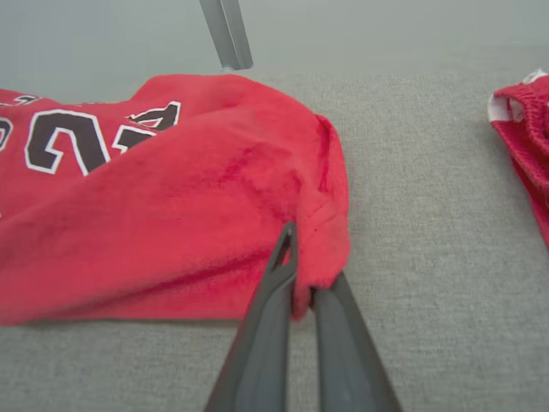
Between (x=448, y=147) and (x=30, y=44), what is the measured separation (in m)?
0.881

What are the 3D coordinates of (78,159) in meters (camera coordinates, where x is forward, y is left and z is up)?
(0.171, 0.116, 0.028)

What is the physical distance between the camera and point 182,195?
0.495 feet

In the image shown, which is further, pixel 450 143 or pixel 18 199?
pixel 450 143

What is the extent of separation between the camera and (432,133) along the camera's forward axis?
205 millimetres

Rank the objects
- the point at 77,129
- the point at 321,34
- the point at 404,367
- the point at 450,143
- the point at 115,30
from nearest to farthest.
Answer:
the point at 404,367 < the point at 77,129 < the point at 450,143 < the point at 321,34 < the point at 115,30

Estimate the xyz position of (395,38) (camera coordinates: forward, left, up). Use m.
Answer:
(0.541, -0.241, 0.335)

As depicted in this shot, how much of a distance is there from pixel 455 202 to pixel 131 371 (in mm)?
202

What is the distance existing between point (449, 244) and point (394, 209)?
0.117 feet

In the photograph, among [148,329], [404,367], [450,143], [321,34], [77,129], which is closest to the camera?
[404,367]

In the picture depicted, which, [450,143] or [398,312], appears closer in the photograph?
[398,312]

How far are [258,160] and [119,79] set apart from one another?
2.354 feet

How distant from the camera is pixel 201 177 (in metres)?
0.149

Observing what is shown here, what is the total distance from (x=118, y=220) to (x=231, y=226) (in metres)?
0.060

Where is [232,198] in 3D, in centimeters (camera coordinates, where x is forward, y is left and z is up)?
(14.8, 2.2, 0.4)

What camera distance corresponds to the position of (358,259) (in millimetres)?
155

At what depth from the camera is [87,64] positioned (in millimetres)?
670

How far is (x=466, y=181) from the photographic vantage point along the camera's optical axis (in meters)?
0.173

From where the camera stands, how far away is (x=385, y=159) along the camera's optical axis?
0.196 metres

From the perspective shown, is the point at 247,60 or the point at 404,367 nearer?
the point at 404,367

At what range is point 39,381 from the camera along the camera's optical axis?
0.487ft

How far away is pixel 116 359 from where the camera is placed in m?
0.147

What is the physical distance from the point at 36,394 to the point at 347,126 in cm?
25.6
